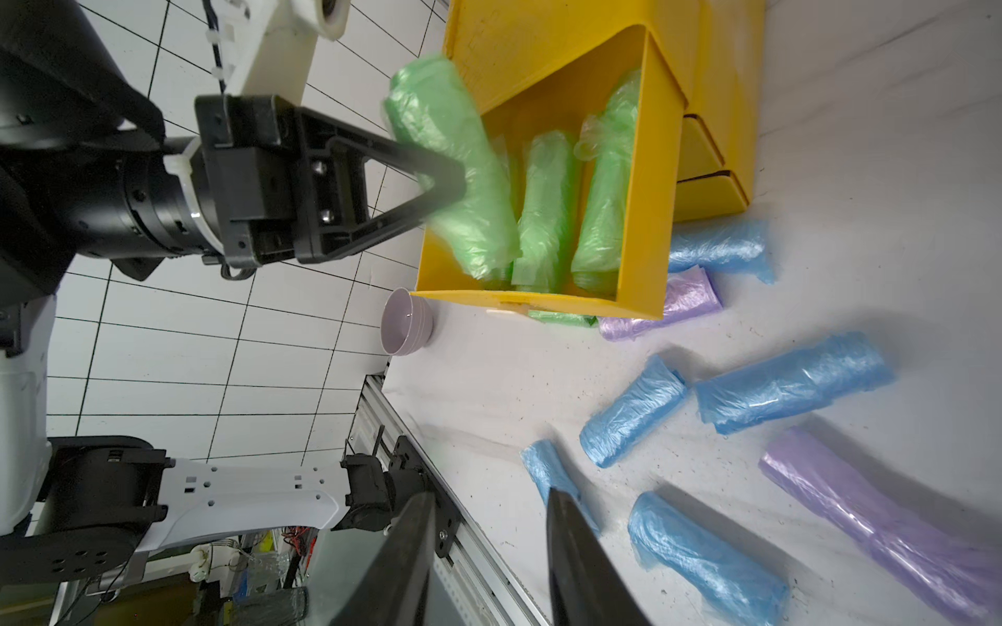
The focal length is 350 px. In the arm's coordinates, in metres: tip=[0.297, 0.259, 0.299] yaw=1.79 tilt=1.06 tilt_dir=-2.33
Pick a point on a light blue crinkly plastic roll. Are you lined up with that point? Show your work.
Light blue crinkly plastic roll: at (795, 383)
Spot straight below the gripper: (738, 473)
Offset right in the image: about 0.052 m
Offset up in the image: about 0.057 m
Image right, in the arm's axes = (cos(yaw), sin(yaw)) = (cos(1.79), sin(1.79)) = (-0.217, 0.976)
Image up, in the arm's axes = (-sin(yaw), cos(yaw)) = (-0.976, -0.217)
Move = offset right * image right + offset up * image up = 0.052 * (-0.217, 0.976) + 0.057 * (-0.976, -0.217) = (-0.067, 0.038) m
Target = tip + move = (0.297, 0.259) + (-0.067, 0.038) = (0.230, 0.297) m
Length of the move = sqrt((-0.067)^2 + 0.038^2) = 0.077 m
Lined up (within 0.02 m)? 0.077 >= 0.02, so no
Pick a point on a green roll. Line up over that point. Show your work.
Green roll: at (429, 105)
Spot straight below the gripper: (738, 473)
Offset right in the image: about -0.037 m
Offset up in the image: about 0.161 m
Image right, in the arm's axes = (cos(yaw), sin(yaw)) = (cos(1.79), sin(1.79)) = (-0.217, 0.976)
Image up, in the arm's axes = (-sin(yaw), cos(yaw)) = (-0.976, -0.217)
Move = offset right * image right + offset up * image up = -0.037 * (-0.217, 0.976) + 0.161 * (-0.976, -0.217) = (-0.149, -0.071) m
Target = tip + move = (0.297, 0.259) + (-0.149, -0.071) = (0.148, 0.188) m
Length of the move = sqrt((-0.149)^2 + (-0.071)^2) = 0.165 m
Already lined up (within 0.02 m)? 0.165 >= 0.02, so no
